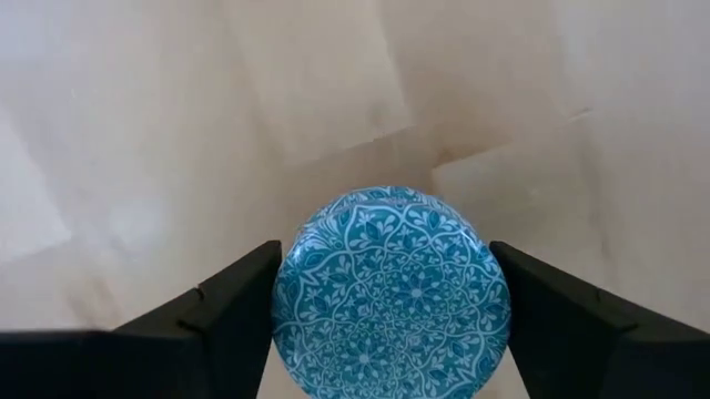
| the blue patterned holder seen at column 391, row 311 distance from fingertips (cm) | 3 |
